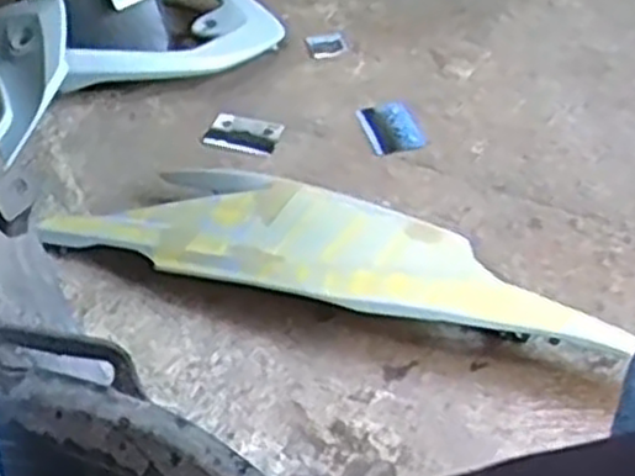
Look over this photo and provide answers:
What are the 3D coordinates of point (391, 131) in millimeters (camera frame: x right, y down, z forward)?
(86, -127, 1132)

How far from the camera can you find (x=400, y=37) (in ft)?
4.12

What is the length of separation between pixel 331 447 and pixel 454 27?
0.66 m

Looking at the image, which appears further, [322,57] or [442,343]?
[322,57]

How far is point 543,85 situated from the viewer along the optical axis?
3.951 ft

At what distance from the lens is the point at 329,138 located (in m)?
1.12

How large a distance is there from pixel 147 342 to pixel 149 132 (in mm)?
310

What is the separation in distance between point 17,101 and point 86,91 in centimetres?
13.4

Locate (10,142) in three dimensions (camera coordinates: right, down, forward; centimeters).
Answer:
(-35.1, -11.0, 102.6)

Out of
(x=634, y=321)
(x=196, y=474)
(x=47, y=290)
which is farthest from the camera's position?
(x=634, y=321)

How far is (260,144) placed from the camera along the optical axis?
1116mm

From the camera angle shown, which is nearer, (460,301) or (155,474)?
(155,474)

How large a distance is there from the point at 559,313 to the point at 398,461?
0.20 m

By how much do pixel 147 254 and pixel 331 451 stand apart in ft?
0.90

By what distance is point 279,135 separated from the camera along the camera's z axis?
1127mm

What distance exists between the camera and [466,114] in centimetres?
114.3

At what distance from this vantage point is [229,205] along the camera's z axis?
3.105ft

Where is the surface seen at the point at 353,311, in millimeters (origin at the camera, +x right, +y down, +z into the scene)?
(34, 72, 918)

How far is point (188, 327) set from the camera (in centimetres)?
91.6

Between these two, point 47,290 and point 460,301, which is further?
point 460,301

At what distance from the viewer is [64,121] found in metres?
1.12

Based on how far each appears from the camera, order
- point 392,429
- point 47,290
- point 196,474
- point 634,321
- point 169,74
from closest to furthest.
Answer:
point 196,474
point 47,290
point 392,429
point 634,321
point 169,74

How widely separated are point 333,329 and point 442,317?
0.11 meters
